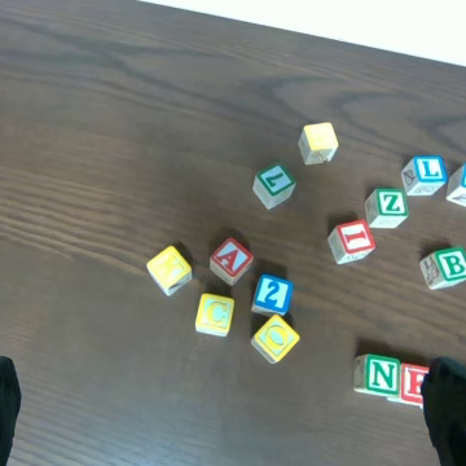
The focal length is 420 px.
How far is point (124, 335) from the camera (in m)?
0.387
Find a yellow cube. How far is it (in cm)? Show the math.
Location: (276, 337)
Endpoints: (261, 353), (288, 326)
Apparent span = sqrt((288 - 261)^2 + (353 - 326)^2) = 38 px
Physical span: about 3.2 cm
Distance = focal length * physical span / apparent span = 420 * 3.2 / 38 = 35.4 cm
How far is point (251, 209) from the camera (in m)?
0.438
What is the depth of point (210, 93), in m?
0.491
